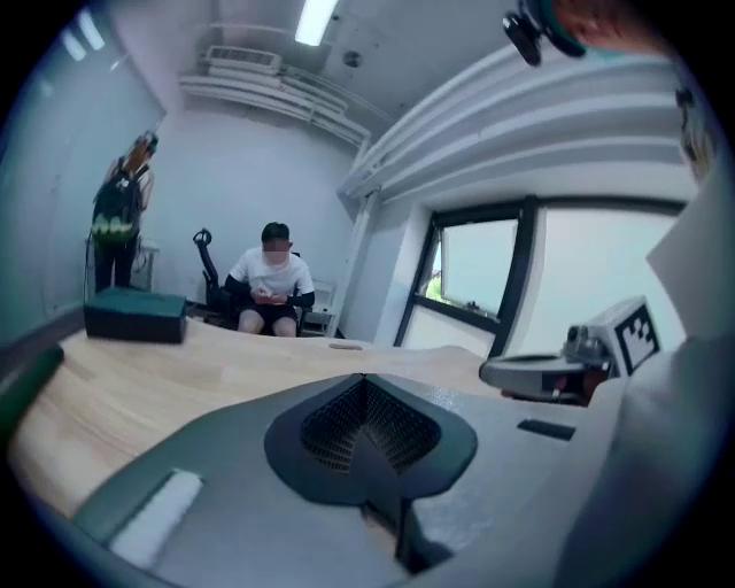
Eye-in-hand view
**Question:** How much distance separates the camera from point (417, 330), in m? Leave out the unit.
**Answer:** 1.587

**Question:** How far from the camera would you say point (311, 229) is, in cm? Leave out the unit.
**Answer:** 216.7

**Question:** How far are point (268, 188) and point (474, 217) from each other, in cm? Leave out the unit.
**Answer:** 229.2

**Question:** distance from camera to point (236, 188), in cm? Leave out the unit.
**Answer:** 165.4

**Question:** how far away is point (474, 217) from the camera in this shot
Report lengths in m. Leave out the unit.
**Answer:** 1.183

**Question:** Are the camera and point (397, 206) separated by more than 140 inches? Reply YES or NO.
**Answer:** NO

